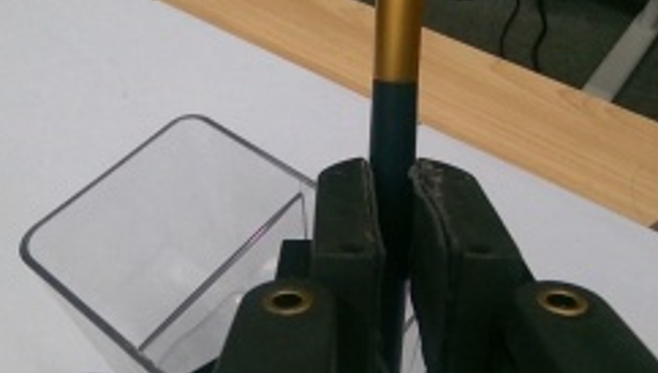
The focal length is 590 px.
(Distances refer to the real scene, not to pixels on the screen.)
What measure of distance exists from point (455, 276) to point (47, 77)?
326mm

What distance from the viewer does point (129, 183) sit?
16.5cm

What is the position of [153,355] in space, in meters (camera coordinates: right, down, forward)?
(-0.039, 0.038, 0.133)

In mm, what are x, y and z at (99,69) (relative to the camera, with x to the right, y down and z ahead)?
(-133, -67, 346)

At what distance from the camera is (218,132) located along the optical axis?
0.169 meters

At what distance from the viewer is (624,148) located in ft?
1.081

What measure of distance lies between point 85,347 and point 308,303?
195mm

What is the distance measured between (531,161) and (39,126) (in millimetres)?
266

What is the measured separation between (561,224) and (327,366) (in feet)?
0.768

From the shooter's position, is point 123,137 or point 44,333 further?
point 123,137

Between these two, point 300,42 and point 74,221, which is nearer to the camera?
point 74,221

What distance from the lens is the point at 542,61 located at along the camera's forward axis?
1.466 m

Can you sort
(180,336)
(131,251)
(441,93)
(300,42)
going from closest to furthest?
(180,336)
(131,251)
(441,93)
(300,42)

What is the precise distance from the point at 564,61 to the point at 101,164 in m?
1.395

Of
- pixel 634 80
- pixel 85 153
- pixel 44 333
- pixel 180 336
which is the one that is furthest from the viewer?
pixel 634 80

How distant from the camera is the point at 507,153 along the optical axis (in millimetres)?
328

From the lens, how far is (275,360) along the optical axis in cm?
6.3

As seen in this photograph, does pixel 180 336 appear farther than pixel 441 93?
No

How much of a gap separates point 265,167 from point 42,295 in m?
0.146

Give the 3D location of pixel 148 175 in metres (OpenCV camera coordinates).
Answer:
(-0.051, -0.003, 0.169)

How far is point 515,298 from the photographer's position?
0.241 ft

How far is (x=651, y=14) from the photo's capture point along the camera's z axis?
1.458 m

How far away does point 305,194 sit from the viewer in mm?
159
